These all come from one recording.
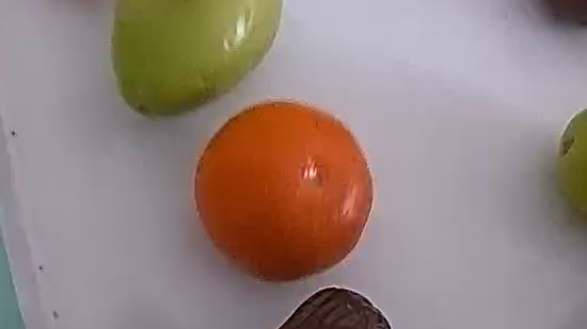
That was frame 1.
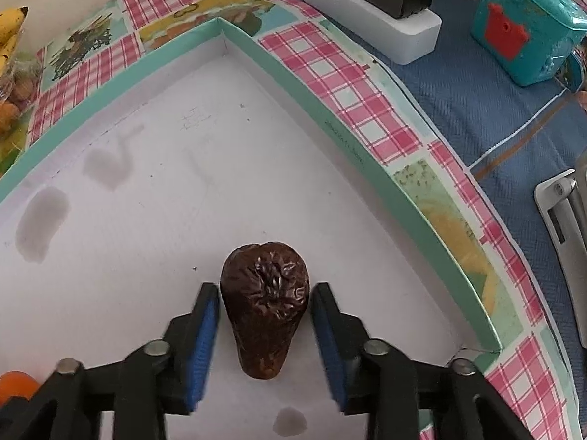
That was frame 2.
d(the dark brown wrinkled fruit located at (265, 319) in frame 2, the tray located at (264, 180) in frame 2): 7.1 cm
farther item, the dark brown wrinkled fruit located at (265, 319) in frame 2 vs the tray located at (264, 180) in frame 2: the tray
